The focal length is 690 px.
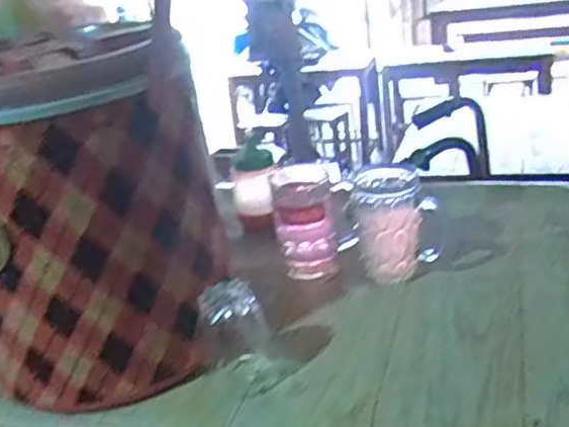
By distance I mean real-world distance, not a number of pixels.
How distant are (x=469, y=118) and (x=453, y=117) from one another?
0.194ft

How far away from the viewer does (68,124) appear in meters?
0.55

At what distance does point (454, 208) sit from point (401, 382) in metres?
0.38

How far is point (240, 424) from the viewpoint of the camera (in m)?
0.61

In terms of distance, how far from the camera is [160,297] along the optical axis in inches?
25.05

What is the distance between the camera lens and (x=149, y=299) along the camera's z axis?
628mm

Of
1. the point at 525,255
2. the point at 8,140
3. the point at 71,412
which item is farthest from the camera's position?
the point at 525,255

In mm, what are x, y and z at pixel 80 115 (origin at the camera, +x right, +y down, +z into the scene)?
(-160, -77, 547)

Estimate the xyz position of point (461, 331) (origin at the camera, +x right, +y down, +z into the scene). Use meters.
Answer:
(0.180, 0.120, 0.696)

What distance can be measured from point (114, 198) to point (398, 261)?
13.49 inches

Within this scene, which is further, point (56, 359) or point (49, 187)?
point (56, 359)

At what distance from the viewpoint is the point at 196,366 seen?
0.67m

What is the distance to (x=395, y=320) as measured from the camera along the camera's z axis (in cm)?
73.5

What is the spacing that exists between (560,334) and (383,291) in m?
0.20

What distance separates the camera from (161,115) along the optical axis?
0.60m

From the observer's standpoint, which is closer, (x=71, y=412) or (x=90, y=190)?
(x=90, y=190)

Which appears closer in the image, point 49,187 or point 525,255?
point 49,187

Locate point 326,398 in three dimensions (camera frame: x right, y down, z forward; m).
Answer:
(0.039, 0.168, 0.625)

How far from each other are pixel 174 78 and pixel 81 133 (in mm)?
105

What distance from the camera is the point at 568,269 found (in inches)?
30.41

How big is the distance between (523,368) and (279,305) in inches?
11.69

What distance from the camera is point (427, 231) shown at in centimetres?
88.8

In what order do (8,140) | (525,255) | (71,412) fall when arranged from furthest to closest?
(525,255)
(71,412)
(8,140)
